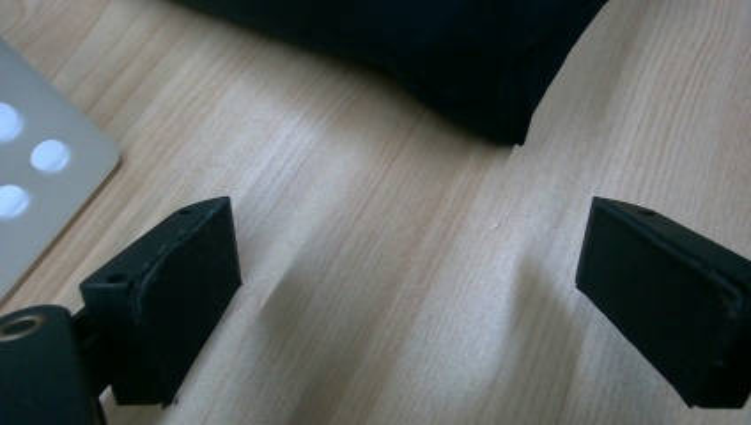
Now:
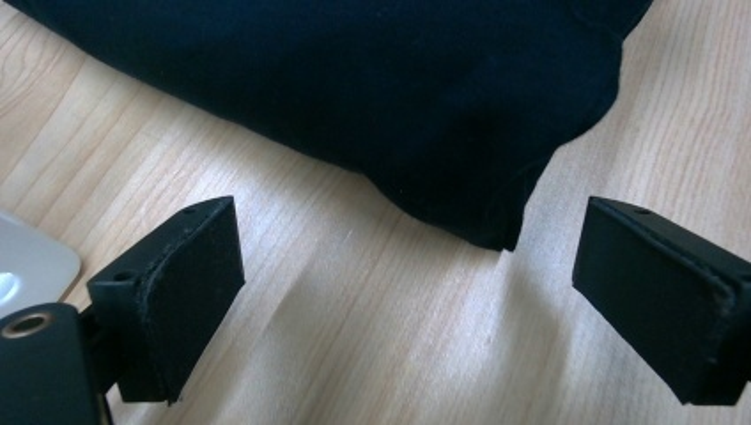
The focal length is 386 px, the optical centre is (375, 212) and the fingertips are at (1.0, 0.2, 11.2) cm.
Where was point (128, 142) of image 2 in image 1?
[161, 56]
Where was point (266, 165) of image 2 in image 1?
[291, 78]
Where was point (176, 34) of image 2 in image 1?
out of view
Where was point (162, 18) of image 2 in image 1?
out of view
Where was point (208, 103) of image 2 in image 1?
[246, 14]
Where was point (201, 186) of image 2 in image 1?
[229, 95]
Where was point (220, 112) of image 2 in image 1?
[254, 21]
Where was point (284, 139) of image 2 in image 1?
[314, 38]
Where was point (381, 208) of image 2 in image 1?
[402, 111]
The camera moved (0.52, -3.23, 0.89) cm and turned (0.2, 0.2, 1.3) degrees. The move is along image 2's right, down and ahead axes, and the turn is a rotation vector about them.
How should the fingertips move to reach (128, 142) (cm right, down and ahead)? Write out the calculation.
In image 1: (161, 56)
Lens distortion: small
Corrected for the turn = (161, 56) rotated by (-0.2, -0.2, -1.3) degrees = (156, 62)
Shift in y = 62 - 142 = -80 px
Pixels from centre = 62 - 212 = -150 px
Depth = (focal length × move down - pixels from centre × move ahead) / shift = (386 × (-3.23) - (-150) × 0.89) / (-80) = (-1246.78 - (-133.5)) / (-80) = -1113.28 / (-80) = 13.9 cm
Right of the camera ≈ -9.0 cm
Down from the camera ≈ -2.6 cm
From the fingertips = (right, down, depth) - fingertips = (-9.0, -2.6, 13.9) - (1.0, 0.2, 11.2) = (-10.0, -2.8, 2.7) cm
Between the fingers? no
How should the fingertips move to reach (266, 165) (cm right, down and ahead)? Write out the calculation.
In image 1: (291, 78)
Lens distortion: small
Corrected for the turn = (291, 78) rotated by (-0.2, -0.2, -1.3) degrees = (287, 81)
Shift in y = 81 - 165 = -84 px
Pixels from centre = 81 - 212 = -131 px
Depth = (focal length × move down - pixels from centre × move ahead) / shift = (386 × (-3.23) - (-131) × 0.89) / (-84) = (-1246.78 - (-116.59)) / (-84) = -1130.19 / (-84) = 13.5 cm
Right of the camera = (x - centre x) × depth / focal length = (266 - 375) × 13.5 / 386 = -3.8 cm
Down from the camera = (y - centre y) × depth / focal length = (165 - 212) × 13.5 / 386 = -1.6 cm
From the fingertips = (right, down, depth) - fingertips = (-3.8, -1.6, 13.5) - (1.0, 0.2, 11.2) = (-4.8, -1.8, 2.3) cm
Between the fingers? no
